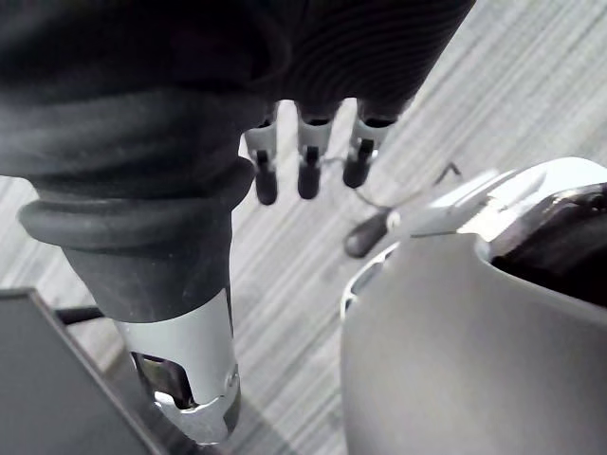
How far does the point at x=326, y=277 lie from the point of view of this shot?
0.577 meters
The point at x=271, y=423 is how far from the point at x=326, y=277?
0.329 meters
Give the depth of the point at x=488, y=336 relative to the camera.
0.126 meters
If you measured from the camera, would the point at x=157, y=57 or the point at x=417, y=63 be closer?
the point at x=157, y=57
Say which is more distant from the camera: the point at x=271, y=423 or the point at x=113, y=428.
the point at x=271, y=423
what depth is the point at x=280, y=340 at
0.602 meters
